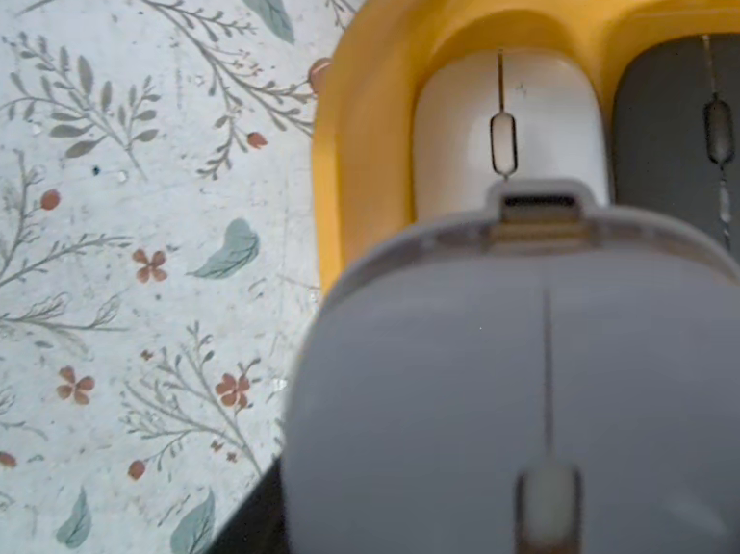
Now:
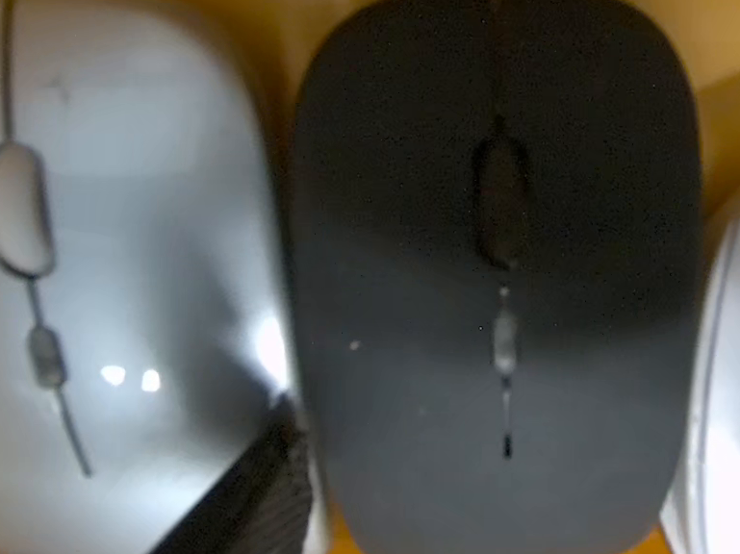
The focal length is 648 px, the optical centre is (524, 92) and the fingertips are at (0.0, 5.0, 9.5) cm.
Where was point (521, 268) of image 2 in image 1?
[730, 164]
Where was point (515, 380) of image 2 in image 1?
[731, 225]
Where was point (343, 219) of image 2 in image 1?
[642, 144]
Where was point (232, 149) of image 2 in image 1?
[591, 116]
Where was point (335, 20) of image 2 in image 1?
[634, 55]
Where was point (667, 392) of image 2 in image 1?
out of view
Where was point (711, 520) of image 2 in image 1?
out of view
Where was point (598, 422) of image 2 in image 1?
out of view
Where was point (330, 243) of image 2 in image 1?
[637, 156]
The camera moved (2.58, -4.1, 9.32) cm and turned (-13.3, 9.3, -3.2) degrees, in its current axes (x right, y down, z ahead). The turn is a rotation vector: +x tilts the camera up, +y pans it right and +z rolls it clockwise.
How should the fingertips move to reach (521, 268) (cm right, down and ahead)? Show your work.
Same point in image 1: (730, 164)
Lens distortion: small
With the camera's turn undone = (730, 164) rotated by (13.3, -9.3, 3.2) degrees = (619, 21)
Parallax in y = 21 − 268 = -247 px
Pixels from centre = 21 − 92 = -71 px
Depth = (focal length × move down − pixels from centre × move ahead) ÷ parallax = (648 × (-4.1) − (-71) × 9.32) ÷ (-247) = (-2656.8 − (-661.72)) ÷ (-247) = -1995.08 ÷ (-247) = 8.1 cm
Right of the camera = (x − centre x) × depth ÷ focal length = (521 − 524) × 8.1 ÷ 648 = 0.0 cm
Down from the camera = (y − centre y) × depth ÷ focal length = (268 − 92) × 8.1 ÷ 648 = 2.2 cm
From the fingertips = (right, down, depth) − fingertips = (0.0, 2.2, 8.1) − (0.0, 5.0, 9.5) = (0.0, -2.8, -1.4) cm
Would the fingertips close on that exact spot? no
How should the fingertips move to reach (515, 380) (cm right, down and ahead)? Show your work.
Same point in image 1: (731, 225)
Lens distortion: small
With the camera's turn undone = (731, 225) rotated by (13.3, -9.3, 3.2) degrees = (613, 78)
Parallax in y = 78 − 380 = -302 px
Pixels from centre = 78 − 92 = -14 px
Depth = (focal length × move down − pixels from centre × move ahead) ÷ parallax = (648 × (-4.1) − (-14) × 9.32) ÷ (-302) = (-2656.8 − (-130.48)) ÷ (-302) = -2526.32 ÷ (-302) = 8.4 cm
Right of the camera ≈ -0.1 cm
Down from the camera ≈ 3.5 cm
From the fingertips = (right, down, depth) − fingertips = (-0.1, 3.5, 8.4) − (0.0, 5.0, 9.5) = (-0.1, -1.5, -1.1) cm
Would the fingertips close on that exact spot? no
